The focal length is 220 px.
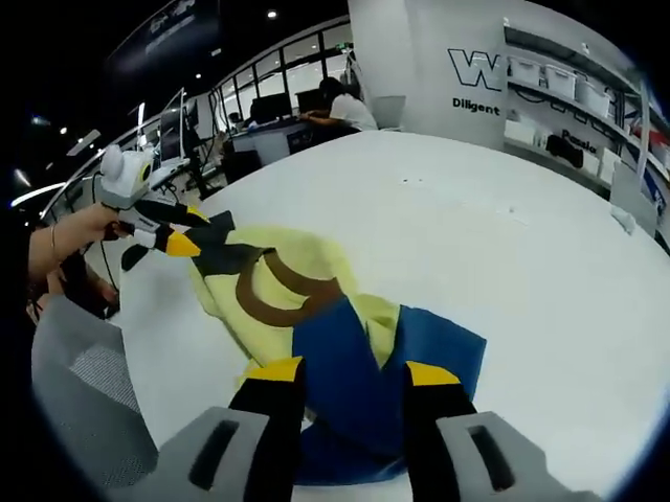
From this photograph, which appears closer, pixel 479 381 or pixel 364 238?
pixel 479 381

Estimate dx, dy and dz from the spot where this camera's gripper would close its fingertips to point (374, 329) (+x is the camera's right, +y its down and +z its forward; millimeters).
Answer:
(8, -6, 28)

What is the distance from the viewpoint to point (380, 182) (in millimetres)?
436

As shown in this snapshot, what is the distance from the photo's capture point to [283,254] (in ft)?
0.80

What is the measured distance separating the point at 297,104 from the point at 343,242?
13.559 feet

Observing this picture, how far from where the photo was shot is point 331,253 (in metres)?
0.23

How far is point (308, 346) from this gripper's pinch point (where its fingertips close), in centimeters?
4.6

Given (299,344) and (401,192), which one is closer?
(299,344)

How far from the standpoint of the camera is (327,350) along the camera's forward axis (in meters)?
0.14

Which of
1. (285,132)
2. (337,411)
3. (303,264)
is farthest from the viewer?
(285,132)

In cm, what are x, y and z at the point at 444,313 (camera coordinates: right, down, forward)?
(9.5, 5.0, 19.7)

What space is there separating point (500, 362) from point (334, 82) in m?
2.25

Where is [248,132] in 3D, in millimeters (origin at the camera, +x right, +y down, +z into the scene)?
(-1162, -1532, 2078)

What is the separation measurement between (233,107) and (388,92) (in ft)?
14.98

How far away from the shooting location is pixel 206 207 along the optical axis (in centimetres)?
48.0

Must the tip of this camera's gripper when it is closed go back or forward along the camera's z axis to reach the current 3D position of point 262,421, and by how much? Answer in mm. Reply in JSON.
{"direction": "back", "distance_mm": 72}

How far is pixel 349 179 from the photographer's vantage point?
0.47m

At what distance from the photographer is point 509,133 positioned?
3.910 feet

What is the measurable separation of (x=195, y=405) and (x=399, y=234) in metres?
0.32

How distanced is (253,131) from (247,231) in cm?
244.6

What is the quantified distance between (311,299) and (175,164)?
645 mm

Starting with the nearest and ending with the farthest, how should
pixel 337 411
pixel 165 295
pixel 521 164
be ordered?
pixel 337 411
pixel 165 295
pixel 521 164

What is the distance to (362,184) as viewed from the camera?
435 millimetres

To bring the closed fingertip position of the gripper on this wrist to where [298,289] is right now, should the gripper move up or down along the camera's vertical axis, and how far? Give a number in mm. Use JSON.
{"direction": "up", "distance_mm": 30}

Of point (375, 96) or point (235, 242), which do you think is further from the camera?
point (375, 96)

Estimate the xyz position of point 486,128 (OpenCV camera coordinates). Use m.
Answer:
(1.469, -1.423, 1.670)

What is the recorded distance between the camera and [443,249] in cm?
26.5
